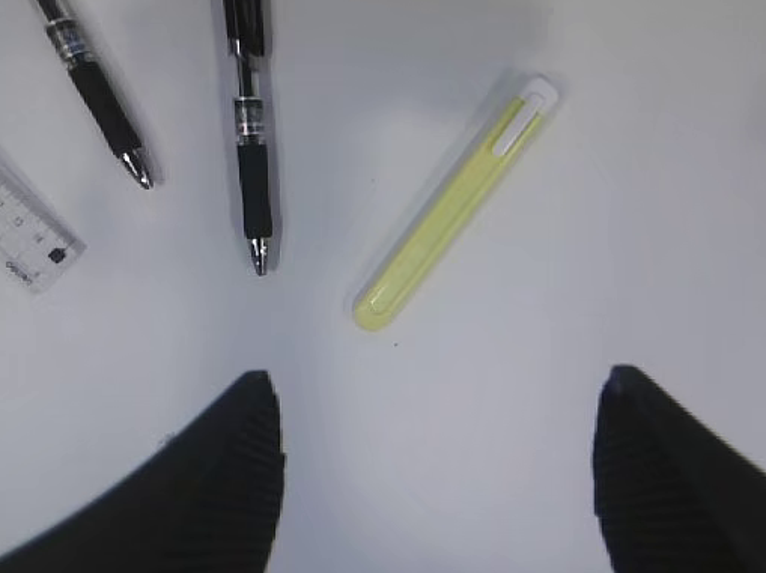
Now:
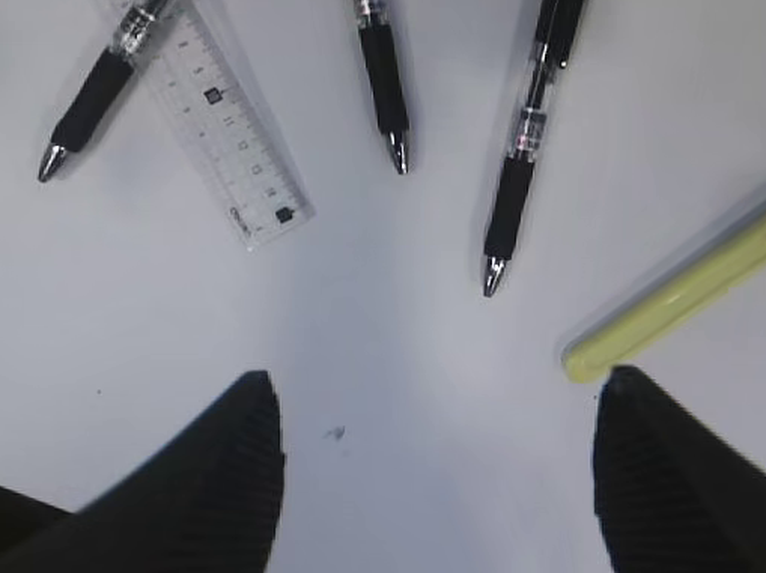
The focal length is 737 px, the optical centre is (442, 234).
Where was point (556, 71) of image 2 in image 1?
[255, 60]
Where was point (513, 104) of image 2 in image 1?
[233, 99]
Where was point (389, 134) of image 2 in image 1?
[122, 155]
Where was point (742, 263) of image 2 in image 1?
[476, 180]
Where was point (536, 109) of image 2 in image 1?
[249, 96]
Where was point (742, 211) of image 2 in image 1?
[467, 135]
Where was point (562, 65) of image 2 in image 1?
[258, 53]
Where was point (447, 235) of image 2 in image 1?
[212, 232]
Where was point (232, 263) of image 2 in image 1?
[24, 313]
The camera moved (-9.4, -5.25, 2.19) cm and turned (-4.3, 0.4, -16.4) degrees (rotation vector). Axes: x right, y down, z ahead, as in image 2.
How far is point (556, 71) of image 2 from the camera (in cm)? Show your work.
Match in image 1: (255, 60)
Lens distortion: small
Corrected for the turn = (255, 60) rotated by (4.3, -0.4, 16.4) degrees = (311, -47)
Shift in x = 311 - 556 = -245 px
Pixels from centre = 311 - 442 = -131 px
Depth = (focal length · move right - pixels from centre · move ahead) / shift = (737 · (-9.4) - (-131) · 2.19) / (-245) = (-6927.8 - (-286.89)) / (-245) = -6640.91 / (-245) = 27.1 cm
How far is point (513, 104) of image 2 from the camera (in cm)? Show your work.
Match in image 1: (233, 99)
Lens distortion: small
Corrected for the turn = (233, 99) rotated by (4.3, -0.4, 16.4) degrees = (279, -15)
Shift in x = 279 - 513 = -234 px
Pixels from centre = 279 - 442 = -163 px
Depth = (focal length · move right - pixels from centre · move ahead) / shift = (737 · (-9.4) - (-163) · 2.19) / (-234) = (-6927.8 - (-356.97)) / (-234) = -6570.83 / (-234) = 28.1 cm
